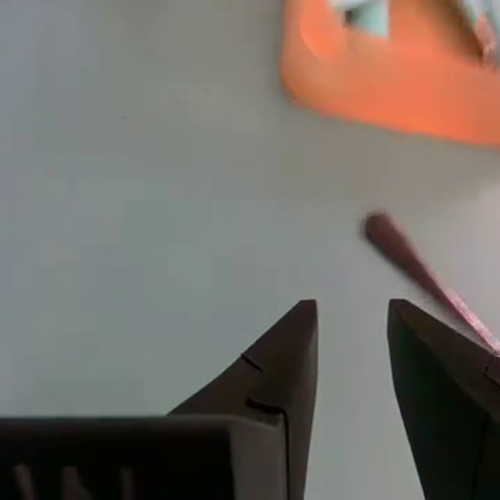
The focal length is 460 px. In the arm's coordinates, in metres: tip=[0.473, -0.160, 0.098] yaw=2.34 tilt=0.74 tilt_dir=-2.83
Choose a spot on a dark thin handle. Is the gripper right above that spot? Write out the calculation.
Dark thin handle: pixel (435, 295)
Spot straight below the gripper: (262, 351)
Gap right in the picture ≈ 0.088 m
Gap up in the picture ≈ 0.030 m
Picture right, in the arm's axes = (cos(yaw), sin(yaw)) = (cos(2.34), sin(2.34)) = (-0.696, 0.718)
Picture up, in the arm's axes = (-sin(yaw), cos(yaw)) = (-0.718, -0.696)
Move = gap right * picture right + gap up * picture up = 0.088 * (-0.696, 0.718) + 0.030 * (-0.718, -0.696) = (-0.083, 0.042) m
Target = tip + move = (0.473, -0.160) + (-0.083, 0.042) = (0.390, -0.118) m
Distance to move = sqrt((-0.083)^2 + 0.042^2) = 0.093 m
Lined up (within 0.02 m)? 0.093 >= 0.02, so no
